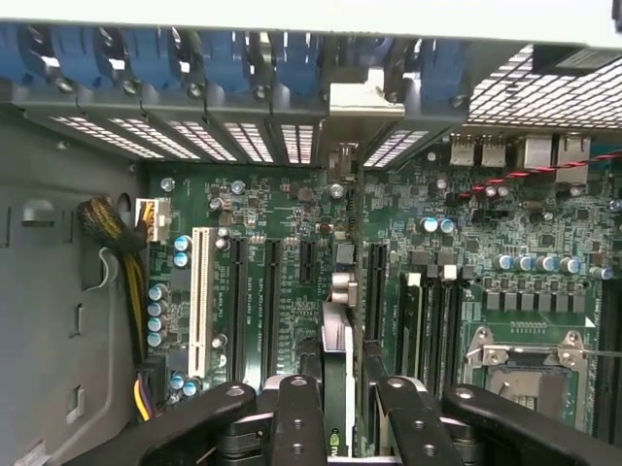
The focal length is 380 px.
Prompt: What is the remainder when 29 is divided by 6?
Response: 5

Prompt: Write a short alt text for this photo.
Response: A black gripper reaches into an open computer case above a green circuit board.

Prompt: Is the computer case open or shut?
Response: Open

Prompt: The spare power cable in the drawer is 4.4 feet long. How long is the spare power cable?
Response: 4.4 feet

Prompt: closest to cam between the motherboard at (281, 193) and the point at (336, 340)? Use a full sentence.
Response: Between the motherboard at (281, 193) and the point at (336, 340), the one that comes first in depth is the point at (336, 340).

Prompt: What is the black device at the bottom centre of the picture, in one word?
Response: Gripper

